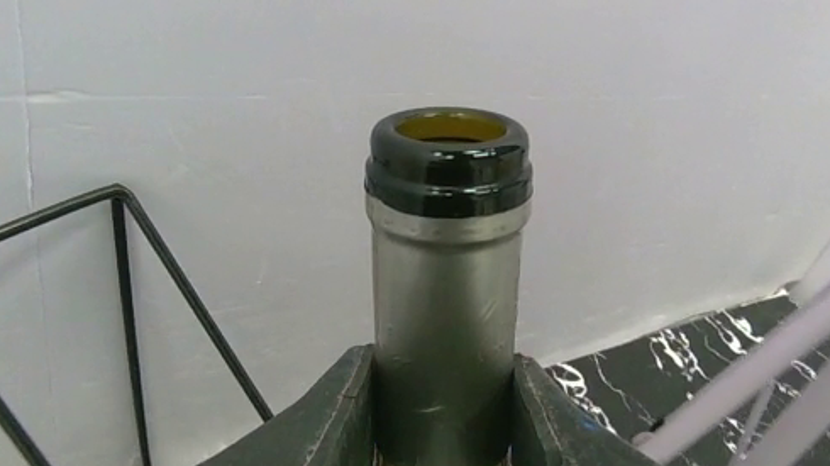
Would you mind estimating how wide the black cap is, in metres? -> 0.027
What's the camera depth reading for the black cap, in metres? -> 0.103
